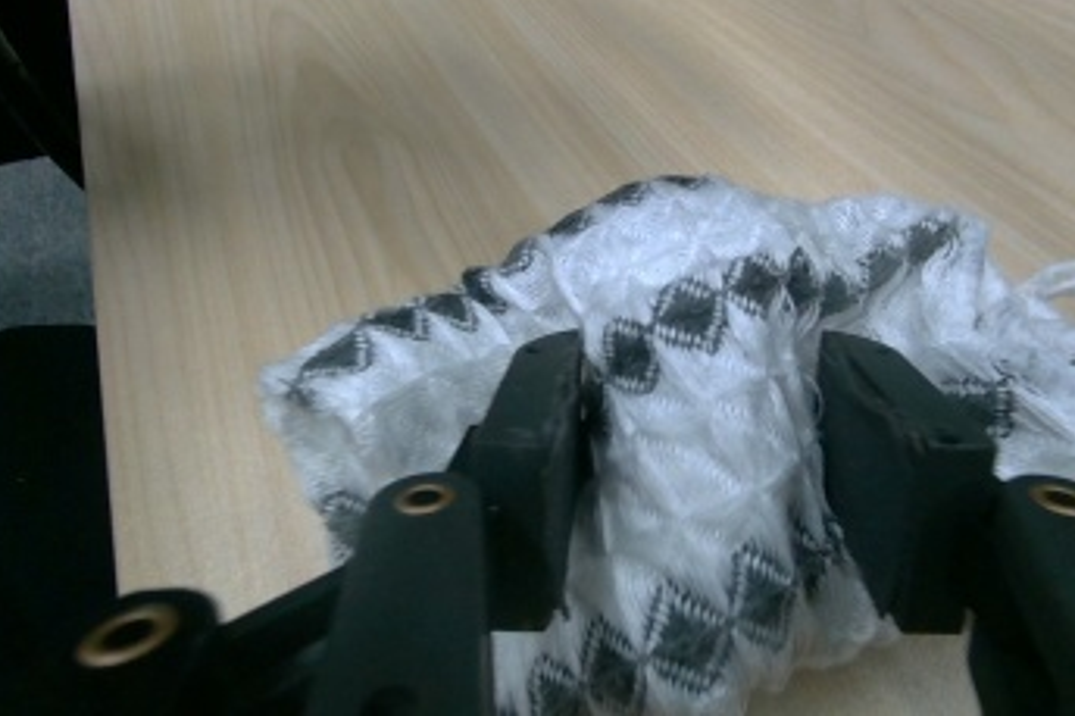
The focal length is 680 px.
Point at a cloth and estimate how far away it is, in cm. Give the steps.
Pixel: (698, 270)
Edges: (620, 188), (835, 661)
Span in pixels = √((835 − 620)² + (661 − 188)²) = 520 px
Physical span ≈ 7.0 cm
Depth = focal length × physical span / span in pixels = 680 × 7.0 / 520 = 9.2 cm
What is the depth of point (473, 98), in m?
0.204
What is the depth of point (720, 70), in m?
0.210
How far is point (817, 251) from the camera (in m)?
0.092
